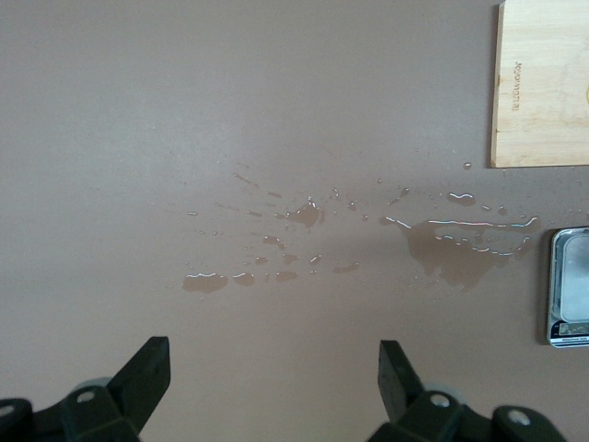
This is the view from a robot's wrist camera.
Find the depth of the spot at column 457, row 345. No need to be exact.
62 centimetres
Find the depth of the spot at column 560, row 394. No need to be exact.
63 centimetres
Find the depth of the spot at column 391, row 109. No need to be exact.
55 centimetres
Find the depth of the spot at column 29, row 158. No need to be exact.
55 centimetres
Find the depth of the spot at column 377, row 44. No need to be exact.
53 centimetres
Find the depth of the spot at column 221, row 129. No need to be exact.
55 centimetres
